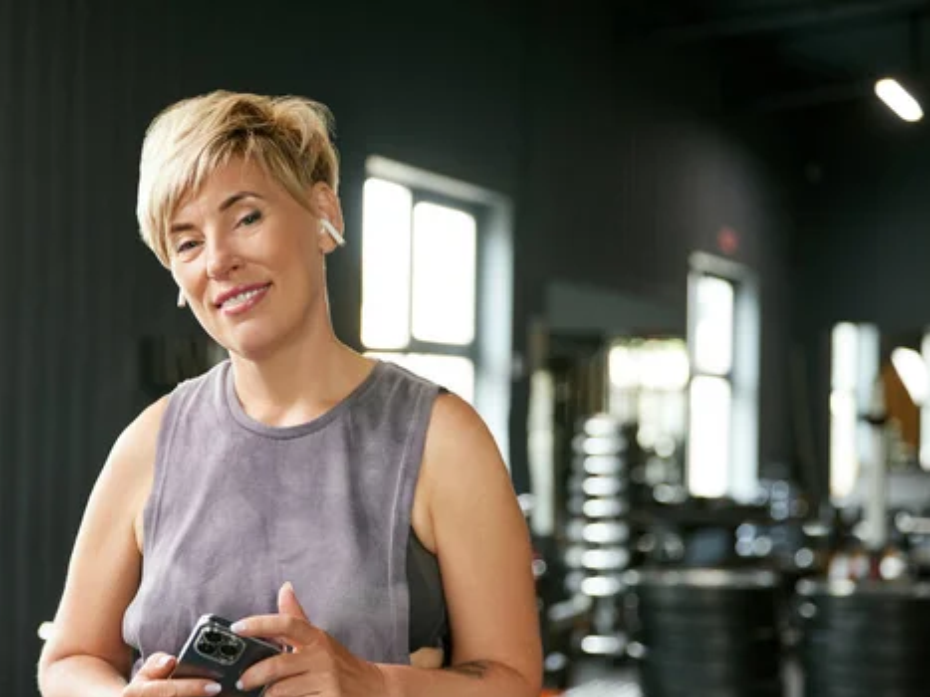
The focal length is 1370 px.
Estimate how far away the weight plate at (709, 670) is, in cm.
369.5
